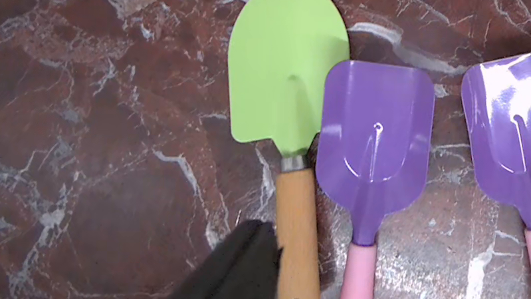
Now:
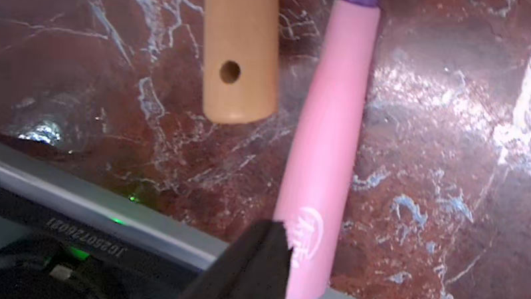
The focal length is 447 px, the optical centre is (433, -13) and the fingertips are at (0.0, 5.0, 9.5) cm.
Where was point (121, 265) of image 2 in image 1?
out of view
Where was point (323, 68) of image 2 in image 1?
[345, 292]
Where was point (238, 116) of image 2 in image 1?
out of view
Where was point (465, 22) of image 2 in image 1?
[428, 243]
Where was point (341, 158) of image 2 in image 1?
out of view
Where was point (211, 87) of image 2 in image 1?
out of view
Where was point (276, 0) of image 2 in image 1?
[317, 254]
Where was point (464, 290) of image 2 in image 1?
out of view
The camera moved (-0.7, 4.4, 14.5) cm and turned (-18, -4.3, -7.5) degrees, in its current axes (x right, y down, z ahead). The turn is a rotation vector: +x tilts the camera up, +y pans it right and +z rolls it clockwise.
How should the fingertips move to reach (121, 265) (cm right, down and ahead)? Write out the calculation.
In image 1: out of view, so can't triangulate
Depth by eye ≈ 18.2 cm
Right of the camera ≈ -12.7 cm
Down from the camera ≈ 10.6 cm
Offset = (right, down, depth) − fingertips = (-12.7, 10.6, 18.2) − (0.0, 5.0, 9.5) = (-12.7, 5.6, 8.7) cm
Between the fingers? no
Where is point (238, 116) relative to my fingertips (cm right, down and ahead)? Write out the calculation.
In image 1: out of view, so can't triangulate
Depth by eye ≈ 14.0 cm
Right of the camera ≈ -6.1 cm
Down from the camera ≈ 3.8 cm
Offset = (right, down, depth) − fingertips = (-6.1, 3.8, 14.0) − (0.0, 5.0, 9.5) = (-6.1, -1.2, 4.5) cm
Between the fingers? no
